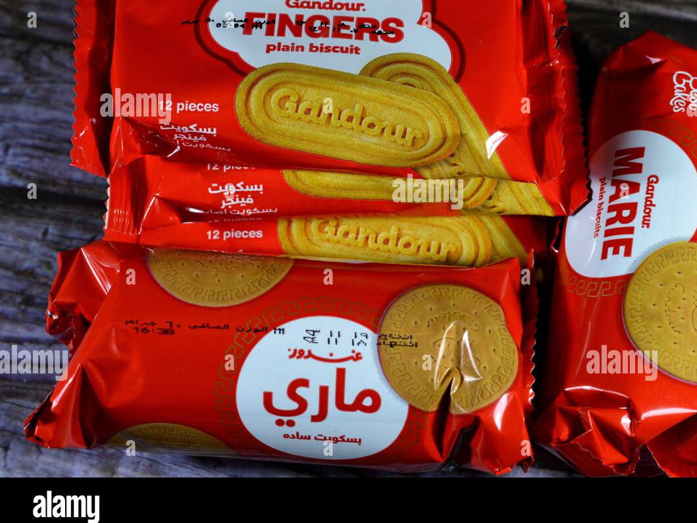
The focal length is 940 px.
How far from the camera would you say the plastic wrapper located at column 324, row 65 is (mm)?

Estimated at 262 millimetres.

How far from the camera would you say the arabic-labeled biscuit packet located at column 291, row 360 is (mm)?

Estimated at 263 millimetres.

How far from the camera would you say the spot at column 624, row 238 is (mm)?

Estimated at 269 millimetres.

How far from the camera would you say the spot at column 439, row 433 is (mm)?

Estimated at 268 millimetres.

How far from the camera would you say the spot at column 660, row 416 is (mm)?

Estimated at 257 millimetres.

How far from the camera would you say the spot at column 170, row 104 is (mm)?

Estimated at 264 millimetres.

